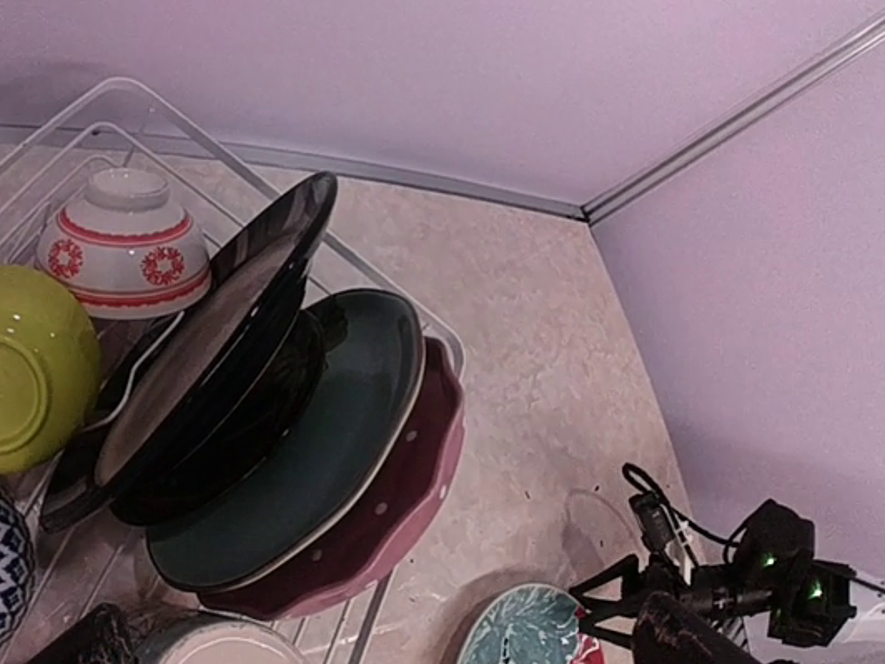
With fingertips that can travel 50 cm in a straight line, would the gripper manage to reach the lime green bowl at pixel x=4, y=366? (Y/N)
Y

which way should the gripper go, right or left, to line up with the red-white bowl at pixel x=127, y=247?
left

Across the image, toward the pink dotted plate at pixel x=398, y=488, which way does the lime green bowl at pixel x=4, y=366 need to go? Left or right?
right

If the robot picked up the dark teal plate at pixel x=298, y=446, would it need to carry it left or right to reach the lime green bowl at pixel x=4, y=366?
left

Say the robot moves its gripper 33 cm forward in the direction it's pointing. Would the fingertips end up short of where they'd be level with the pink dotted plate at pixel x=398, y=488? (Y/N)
N

